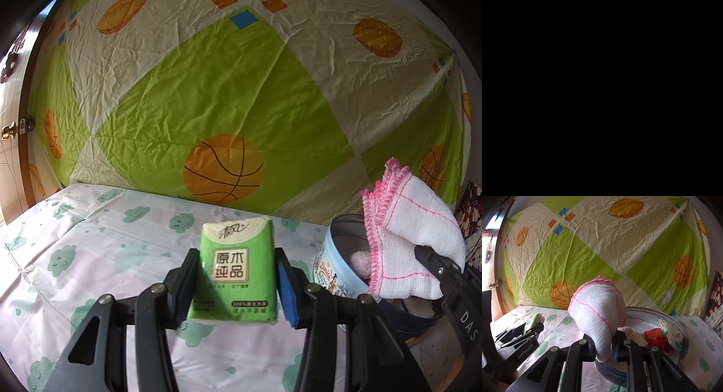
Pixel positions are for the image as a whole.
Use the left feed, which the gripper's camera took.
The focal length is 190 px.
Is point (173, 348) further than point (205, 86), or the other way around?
point (205, 86)

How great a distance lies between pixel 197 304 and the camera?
3.56 inches

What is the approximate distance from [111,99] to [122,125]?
0.067 m

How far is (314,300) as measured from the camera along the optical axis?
2.67 inches

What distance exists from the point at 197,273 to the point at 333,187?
339 millimetres

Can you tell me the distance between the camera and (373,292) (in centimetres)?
10.6

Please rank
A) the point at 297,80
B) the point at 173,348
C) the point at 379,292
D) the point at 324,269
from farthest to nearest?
1. the point at 297,80
2. the point at 324,269
3. the point at 173,348
4. the point at 379,292

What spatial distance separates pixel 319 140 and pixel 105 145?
1.430ft

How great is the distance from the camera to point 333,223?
0.899ft

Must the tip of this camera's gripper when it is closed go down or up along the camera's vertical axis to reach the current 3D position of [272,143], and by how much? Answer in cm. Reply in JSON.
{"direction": "up", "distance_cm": 14.0}

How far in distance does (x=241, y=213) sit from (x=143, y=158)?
0.227m

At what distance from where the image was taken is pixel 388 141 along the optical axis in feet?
0.876

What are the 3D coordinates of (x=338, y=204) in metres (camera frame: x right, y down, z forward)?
(0.227, -0.005, 0.362)

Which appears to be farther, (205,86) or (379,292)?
(205,86)

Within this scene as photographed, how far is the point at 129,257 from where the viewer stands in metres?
0.215

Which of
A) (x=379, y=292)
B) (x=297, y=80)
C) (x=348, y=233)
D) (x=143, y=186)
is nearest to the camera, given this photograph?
(x=379, y=292)

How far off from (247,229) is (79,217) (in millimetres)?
341

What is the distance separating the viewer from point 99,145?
0.316 m

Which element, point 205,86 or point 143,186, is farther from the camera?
point 143,186

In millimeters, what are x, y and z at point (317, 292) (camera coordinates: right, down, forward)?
(37, 39, 71)

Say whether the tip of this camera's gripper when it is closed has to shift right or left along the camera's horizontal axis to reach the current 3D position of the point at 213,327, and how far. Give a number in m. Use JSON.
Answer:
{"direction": "left", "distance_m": 0.021}

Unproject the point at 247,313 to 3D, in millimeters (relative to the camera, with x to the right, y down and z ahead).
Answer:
(6, 54, 83)

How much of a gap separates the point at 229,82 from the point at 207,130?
0.092 m

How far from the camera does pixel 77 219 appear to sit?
0.254 meters

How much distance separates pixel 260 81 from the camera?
0.803ft

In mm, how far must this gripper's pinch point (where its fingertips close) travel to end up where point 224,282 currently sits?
37

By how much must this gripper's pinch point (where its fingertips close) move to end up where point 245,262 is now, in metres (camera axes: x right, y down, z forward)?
(0.006, -0.003, -0.031)
